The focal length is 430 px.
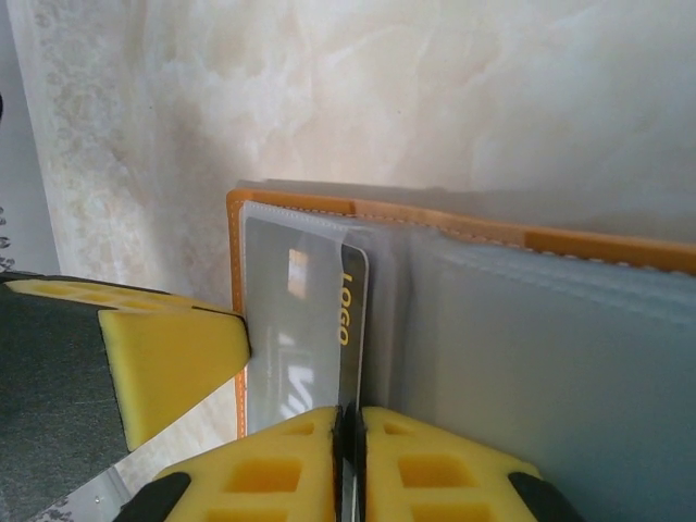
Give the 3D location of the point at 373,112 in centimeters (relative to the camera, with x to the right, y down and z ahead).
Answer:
(0.5, -3.2, 8.9)

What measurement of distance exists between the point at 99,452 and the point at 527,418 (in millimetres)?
96

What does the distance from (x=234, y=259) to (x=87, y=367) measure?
0.181 feet

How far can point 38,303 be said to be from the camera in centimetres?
9.7

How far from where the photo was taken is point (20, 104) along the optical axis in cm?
46.1

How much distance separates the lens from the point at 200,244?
0.168m

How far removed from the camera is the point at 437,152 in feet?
0.261

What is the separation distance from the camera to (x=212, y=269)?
16.5 cm

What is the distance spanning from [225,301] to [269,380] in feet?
0.153

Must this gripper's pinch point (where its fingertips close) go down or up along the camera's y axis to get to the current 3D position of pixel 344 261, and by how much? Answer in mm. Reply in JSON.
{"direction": "up", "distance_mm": 36}

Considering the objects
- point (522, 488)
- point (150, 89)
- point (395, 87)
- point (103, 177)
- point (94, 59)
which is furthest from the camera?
point (103, 177)

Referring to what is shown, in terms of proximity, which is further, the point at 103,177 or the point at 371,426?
the point at 103,177

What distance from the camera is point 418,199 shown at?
85 millimetres

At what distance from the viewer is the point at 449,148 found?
78mm

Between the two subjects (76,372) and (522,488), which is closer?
(522,488)

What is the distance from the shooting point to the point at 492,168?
72mm

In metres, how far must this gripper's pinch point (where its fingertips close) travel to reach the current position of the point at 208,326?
0.051

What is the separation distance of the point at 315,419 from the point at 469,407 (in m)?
0.029

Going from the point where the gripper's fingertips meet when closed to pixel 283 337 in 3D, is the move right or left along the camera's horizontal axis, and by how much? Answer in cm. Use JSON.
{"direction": "left", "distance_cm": 1.8}

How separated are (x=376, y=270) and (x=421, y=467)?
3.6 centimetres

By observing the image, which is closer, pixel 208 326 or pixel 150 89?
pixel 208 326

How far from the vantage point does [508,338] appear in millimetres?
69

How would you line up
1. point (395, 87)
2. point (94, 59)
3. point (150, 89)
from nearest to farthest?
point (395, 87), point (150, 89), point (94, 59)

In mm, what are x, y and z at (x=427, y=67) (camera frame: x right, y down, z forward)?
(15, -36, 78)

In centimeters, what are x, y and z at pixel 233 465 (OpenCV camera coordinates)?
(-1.8, 3.1, 6.7)

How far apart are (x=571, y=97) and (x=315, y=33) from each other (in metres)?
0.061

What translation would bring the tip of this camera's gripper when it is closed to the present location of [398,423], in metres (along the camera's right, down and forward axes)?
(0.009, -0.006, -0.013)
